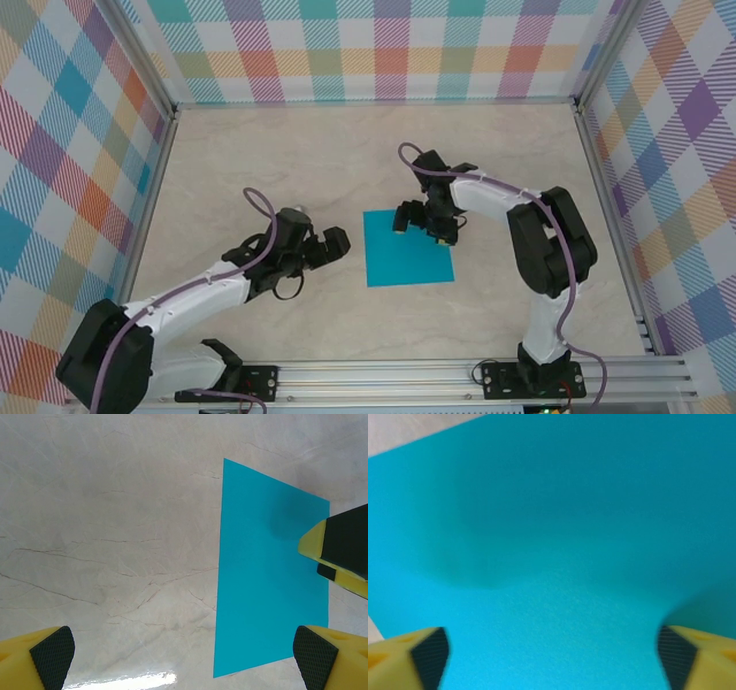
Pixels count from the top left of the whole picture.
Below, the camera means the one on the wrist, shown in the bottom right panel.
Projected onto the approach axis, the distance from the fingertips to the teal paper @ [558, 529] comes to 1.3 centimeters.
